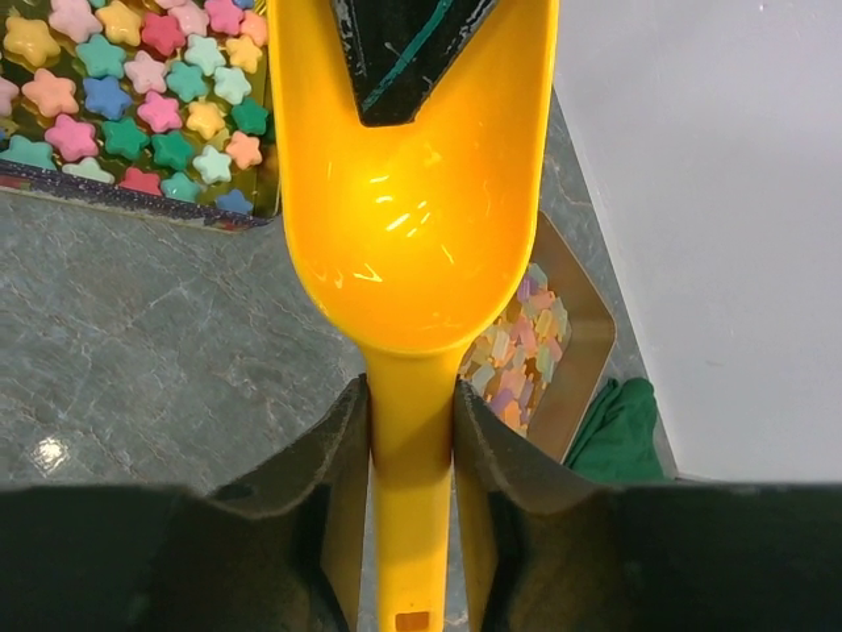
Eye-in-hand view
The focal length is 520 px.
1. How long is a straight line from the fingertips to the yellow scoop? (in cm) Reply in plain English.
Measured at the fingertips, my distance to the yellow scoop is 4.9 centimeters.
